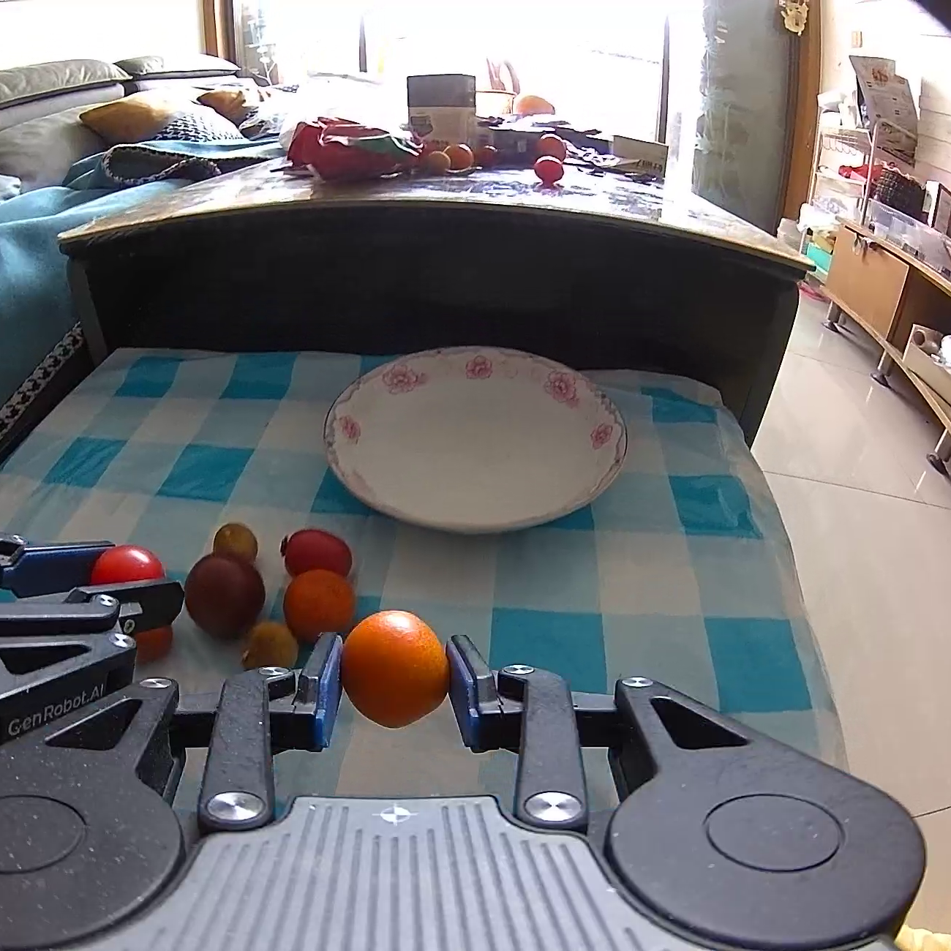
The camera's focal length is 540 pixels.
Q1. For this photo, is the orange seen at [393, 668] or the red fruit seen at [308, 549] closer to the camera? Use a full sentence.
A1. Between the red fruit seen at [308, 549] and the orange seen at [393, 668], the nearer to the camera turns out to be the orange.

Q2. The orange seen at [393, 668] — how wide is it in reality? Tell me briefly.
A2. The orange seen at [393, 668] is approximately 0.026 m in width.

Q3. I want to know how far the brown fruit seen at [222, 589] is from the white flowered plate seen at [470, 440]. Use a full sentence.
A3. The distance of the brown fruit seen at [222, 589] from the white flowered plate seen at [470, 440] is about 0.181 m.

